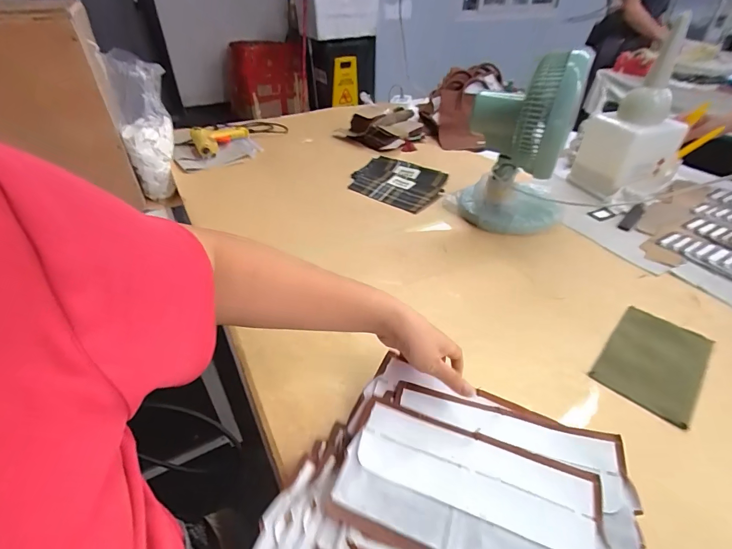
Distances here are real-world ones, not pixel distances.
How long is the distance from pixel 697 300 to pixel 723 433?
0.788ft

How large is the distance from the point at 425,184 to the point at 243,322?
69.4 cm

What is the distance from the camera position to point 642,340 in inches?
20.88

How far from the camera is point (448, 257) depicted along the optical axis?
2.332 ft

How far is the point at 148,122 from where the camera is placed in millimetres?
1008

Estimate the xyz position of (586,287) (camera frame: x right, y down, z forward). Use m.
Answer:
(0.353, 0.021, 0.607)

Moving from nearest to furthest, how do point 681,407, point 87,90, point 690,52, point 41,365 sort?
1. point 41,365
2. point 681,407
3. point 87,90
4. point 690,52

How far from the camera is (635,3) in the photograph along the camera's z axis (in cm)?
184.4

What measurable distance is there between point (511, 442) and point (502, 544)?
93 mm

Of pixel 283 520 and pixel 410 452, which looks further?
pixel 410 452

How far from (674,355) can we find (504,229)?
1.131ft

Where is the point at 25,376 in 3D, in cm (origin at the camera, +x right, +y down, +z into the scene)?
(-11.7, 3.5, 13.1)

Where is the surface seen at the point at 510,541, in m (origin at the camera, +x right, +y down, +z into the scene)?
(0.122, 0.227, 0.322)

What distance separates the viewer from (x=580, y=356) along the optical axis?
1.651ft

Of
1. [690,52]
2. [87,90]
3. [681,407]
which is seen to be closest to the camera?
[681,407]

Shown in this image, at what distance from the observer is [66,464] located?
143 millimetres

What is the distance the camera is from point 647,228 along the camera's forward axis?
0.75 m

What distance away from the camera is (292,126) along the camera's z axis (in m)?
1.43

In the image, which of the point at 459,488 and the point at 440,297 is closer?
the point at 459,488

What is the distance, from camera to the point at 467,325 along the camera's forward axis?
1.860ft

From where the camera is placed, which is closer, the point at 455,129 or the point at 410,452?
the point at 410,452

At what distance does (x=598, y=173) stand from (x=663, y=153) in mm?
124

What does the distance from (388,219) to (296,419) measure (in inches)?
19.72
